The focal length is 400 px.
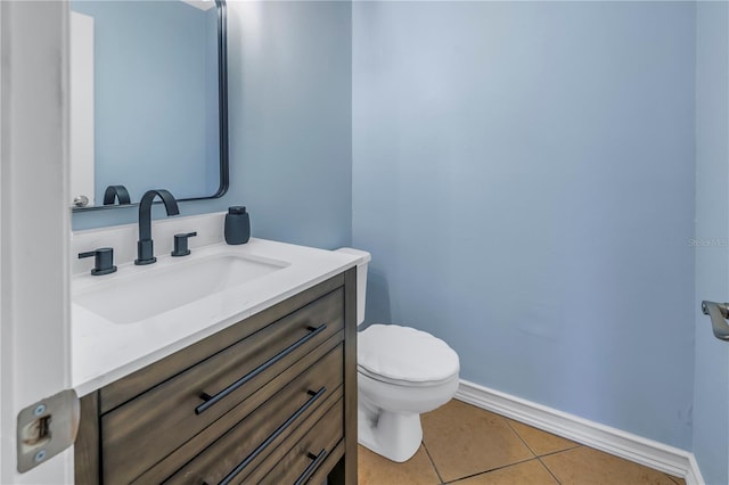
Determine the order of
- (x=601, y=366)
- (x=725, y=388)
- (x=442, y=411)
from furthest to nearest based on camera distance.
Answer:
(x=442, y=411), (x=601, y=366), (x=725, y=388)

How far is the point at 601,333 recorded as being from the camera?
162cm

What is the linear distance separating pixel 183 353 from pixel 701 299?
1.61m

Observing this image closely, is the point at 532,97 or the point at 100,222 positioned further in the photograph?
the point at 532,97

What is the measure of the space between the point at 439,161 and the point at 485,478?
53.0 inches

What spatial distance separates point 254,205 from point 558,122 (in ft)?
4.18

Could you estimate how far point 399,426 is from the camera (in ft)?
5.23

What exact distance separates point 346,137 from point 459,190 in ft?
2.18

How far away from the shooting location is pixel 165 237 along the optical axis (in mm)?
1285

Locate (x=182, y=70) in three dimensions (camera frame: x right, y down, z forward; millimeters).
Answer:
(-604, -573, 1335)

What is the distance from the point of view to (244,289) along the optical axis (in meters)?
0.94

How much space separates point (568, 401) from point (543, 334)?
11.8 inches

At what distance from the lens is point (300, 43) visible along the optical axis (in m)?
1.77

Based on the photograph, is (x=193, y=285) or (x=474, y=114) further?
(x=474, y=114)

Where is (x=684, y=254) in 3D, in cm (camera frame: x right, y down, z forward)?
(115, 4, 145)

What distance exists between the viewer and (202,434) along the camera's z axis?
77cm

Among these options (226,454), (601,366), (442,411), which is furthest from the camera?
(442,411)

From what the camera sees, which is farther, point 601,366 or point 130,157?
point 601,366

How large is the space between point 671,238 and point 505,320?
0.71 metres

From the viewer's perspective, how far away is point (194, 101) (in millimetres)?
1376

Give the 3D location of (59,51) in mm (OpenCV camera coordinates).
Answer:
(-244, -153, 322)

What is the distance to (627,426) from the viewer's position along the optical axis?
1619 millimetres

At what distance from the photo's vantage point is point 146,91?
1.24m
